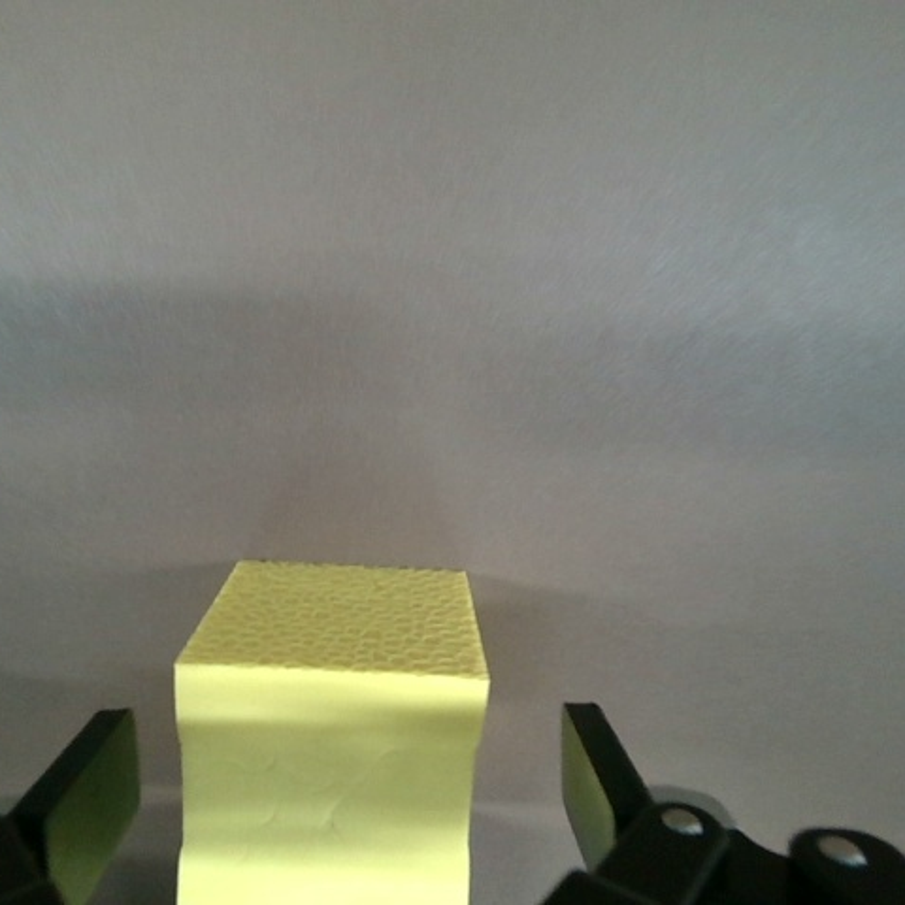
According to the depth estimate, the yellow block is 13 cm from the camera.
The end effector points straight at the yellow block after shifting 0 cm to the left and 2 cm up.
